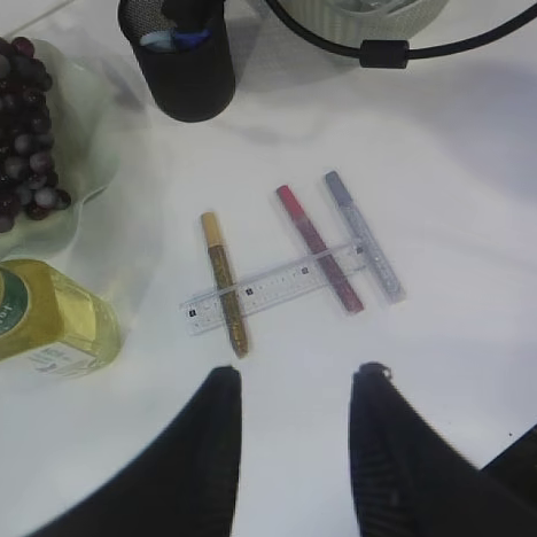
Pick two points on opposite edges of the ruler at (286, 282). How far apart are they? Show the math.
Real size ≈ 16.3 cm
Opposite edges: (185, 319), (365, 254)
Size in the image = √((365 − 185)² + (319 − 254)²) = 191 px
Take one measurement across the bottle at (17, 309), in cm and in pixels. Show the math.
Real size ≈ 6.6 cm
Opposite edges: (7, 366), (26, 260)
Size in the image = √((26 − 7)² + (366 − 260)²) = 108 px
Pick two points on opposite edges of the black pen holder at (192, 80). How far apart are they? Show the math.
Real size ≈ 7.4 cm
Opposite edges: (139, 64), (228, 50)
Size in the image = √((228 − 139)² + (64 − 50)²) = 90 px
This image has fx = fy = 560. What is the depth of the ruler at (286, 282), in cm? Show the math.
Distance from the camera = focal length × real size ÷ size in the image = 560 × 16.3 ÷ 191 = 47.8 cm
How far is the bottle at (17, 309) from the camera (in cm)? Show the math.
Distance from the camera = focal length × real size ÷ size in the image = 560 × 6.6 ÷ 108 = 34.2 cm
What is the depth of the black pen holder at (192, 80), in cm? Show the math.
Distance from the camera = focal length × real size ÷ size in the image = 560 × 7.4 ÷ 90 = 46.0 cm
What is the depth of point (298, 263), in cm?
48.6
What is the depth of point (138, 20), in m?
0.46
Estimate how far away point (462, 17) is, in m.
0.56
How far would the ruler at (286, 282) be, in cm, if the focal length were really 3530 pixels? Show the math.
Distance from the camera = focal length × real size ÷ size in the image = 3530 × 16.3 ÷ 191 = 301.3 cm
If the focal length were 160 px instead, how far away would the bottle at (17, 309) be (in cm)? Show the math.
Distance from the camera = focal length × real size ÷ size in the image = 160 × 6.6 ÷ 108 = 9.8 cm
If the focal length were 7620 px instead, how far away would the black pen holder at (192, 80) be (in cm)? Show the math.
Distance from the camera = focal length × real size ÷ size in the image = 7620 × 7.4 ÷ 90 = 626.5 cm
